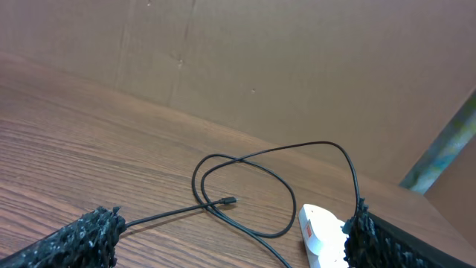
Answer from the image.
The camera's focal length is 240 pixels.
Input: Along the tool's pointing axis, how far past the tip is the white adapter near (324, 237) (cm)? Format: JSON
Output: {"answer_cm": 15.4}
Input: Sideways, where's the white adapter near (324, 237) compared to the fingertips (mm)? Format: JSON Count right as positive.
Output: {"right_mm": 113}
